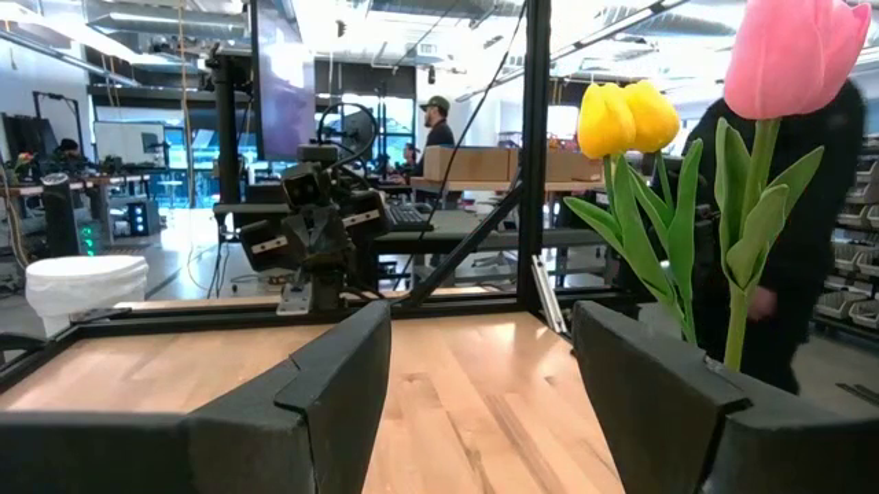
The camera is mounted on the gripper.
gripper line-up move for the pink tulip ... Right by 4.5 inches / up by 2.9 inches.
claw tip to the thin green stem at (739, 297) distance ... 7.4 inches.
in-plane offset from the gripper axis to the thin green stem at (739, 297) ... Right by 5.7 inches / down by 1.8 inches.
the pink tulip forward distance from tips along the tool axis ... 2.9 inches.
